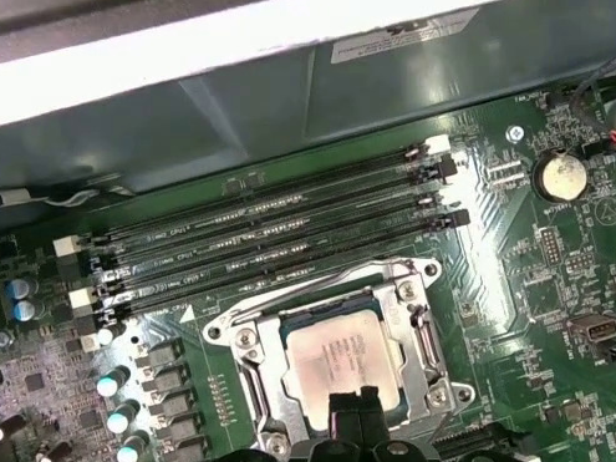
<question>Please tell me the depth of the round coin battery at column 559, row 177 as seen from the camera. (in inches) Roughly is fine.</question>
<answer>8 in</answer>
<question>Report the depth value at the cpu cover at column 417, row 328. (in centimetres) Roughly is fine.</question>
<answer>20 cm</answer>
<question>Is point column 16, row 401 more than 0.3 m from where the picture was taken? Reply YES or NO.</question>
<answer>NO</answer>
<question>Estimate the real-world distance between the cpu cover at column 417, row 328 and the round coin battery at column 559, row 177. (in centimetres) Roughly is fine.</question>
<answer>9 cm</answer>
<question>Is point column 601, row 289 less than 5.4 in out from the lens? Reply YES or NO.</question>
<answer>NO</answer>
